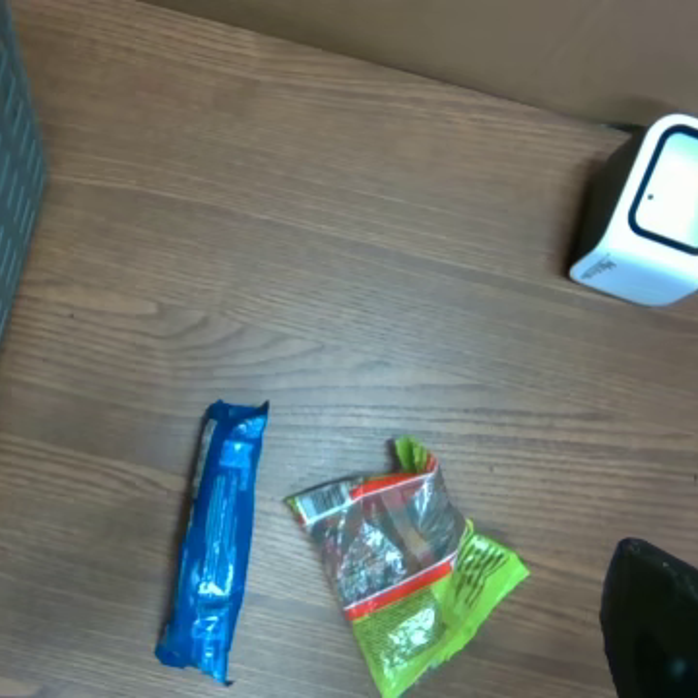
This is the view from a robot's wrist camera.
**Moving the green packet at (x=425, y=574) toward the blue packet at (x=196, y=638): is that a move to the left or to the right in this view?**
left

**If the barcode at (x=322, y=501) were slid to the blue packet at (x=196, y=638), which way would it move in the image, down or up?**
down

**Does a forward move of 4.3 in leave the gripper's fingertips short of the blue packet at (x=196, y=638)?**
yep

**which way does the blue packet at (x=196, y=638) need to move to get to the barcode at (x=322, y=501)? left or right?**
right

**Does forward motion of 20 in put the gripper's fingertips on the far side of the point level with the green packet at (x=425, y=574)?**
yep

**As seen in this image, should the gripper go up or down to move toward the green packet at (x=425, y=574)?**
down

